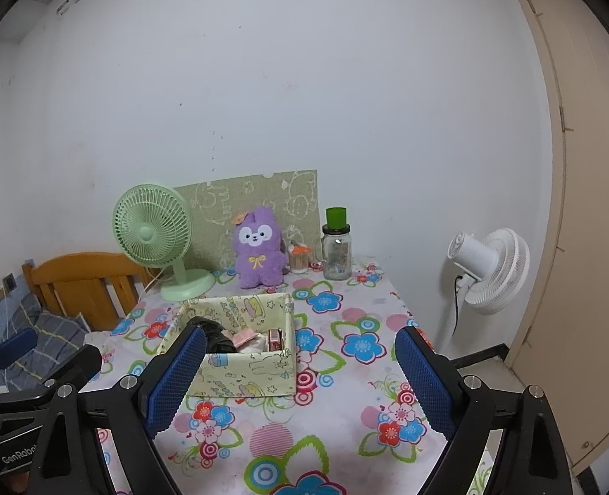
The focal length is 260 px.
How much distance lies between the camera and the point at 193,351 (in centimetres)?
9.7

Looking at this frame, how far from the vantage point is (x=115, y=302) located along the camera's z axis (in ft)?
2.685

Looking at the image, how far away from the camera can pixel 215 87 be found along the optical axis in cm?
61.0

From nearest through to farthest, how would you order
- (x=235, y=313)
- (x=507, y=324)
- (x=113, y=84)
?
(x=235, y=313)
(x=113, y=84)
(x=507, y=324)

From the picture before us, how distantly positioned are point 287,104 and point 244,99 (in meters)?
0.125

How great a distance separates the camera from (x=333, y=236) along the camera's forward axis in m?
0.638

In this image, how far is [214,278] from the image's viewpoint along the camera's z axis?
731 millimetres

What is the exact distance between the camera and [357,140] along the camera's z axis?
69.0 cm

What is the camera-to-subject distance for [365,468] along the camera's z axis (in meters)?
0.212

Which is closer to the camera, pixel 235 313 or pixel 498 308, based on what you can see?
pixel 235 313

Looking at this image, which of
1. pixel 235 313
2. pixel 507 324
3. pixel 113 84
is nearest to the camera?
pixel 235 313

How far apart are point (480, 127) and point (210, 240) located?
1.009 m

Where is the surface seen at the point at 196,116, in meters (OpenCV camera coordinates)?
(-0.318, -0.391, 0.637)

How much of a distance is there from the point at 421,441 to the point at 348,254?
48.1 centimetres

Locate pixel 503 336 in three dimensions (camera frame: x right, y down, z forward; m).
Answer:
(1.106, 0.473, 1.025)

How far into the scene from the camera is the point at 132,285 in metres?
0.793

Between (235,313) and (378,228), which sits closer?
(235,313)

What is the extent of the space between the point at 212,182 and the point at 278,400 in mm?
618

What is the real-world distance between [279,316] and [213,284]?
0.334 metres

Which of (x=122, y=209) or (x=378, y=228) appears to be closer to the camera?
(x=122, y=209)

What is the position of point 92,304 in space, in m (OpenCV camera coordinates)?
(-0.906, 0.231, 0.793)

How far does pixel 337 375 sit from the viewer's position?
0.370 meters

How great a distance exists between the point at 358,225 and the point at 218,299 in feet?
1.633
